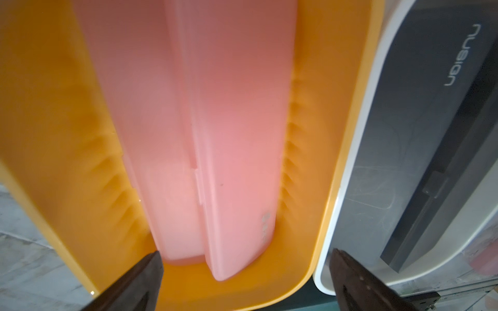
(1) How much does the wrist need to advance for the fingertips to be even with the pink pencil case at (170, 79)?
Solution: approximately 0.049m
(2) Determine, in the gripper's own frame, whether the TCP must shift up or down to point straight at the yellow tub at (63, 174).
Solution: up
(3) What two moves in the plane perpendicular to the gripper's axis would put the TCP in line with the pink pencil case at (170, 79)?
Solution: 0.044m to the left / 0.082m up
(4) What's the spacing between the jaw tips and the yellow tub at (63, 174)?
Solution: approximately 0.115m
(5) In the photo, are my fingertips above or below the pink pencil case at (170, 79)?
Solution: below
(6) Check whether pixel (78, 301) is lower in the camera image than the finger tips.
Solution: yes
